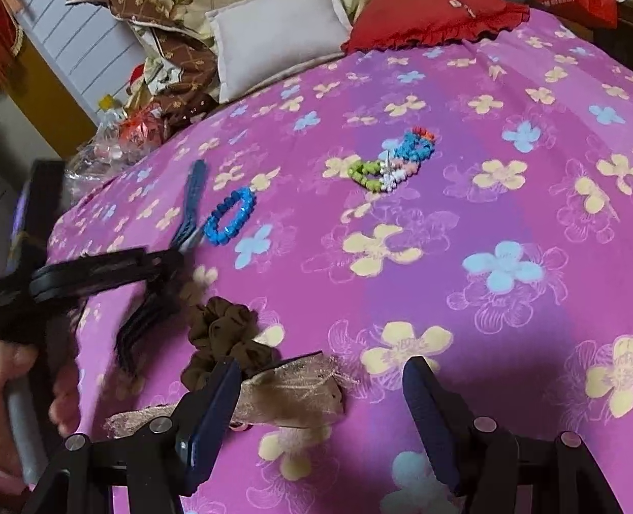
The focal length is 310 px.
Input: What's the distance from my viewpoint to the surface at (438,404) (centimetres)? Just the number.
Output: 7.7
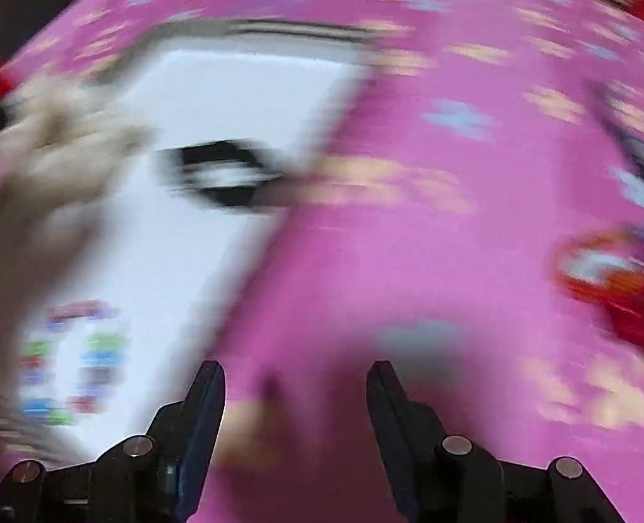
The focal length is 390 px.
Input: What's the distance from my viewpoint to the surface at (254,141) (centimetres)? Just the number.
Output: 24.4
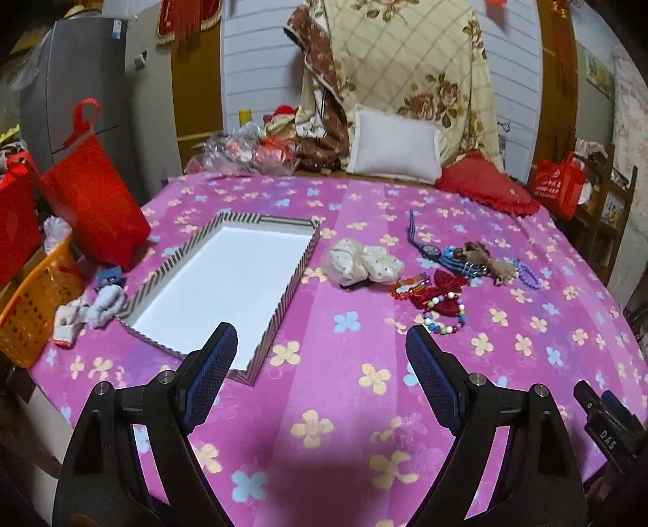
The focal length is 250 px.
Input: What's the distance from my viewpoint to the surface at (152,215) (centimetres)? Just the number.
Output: 59.5
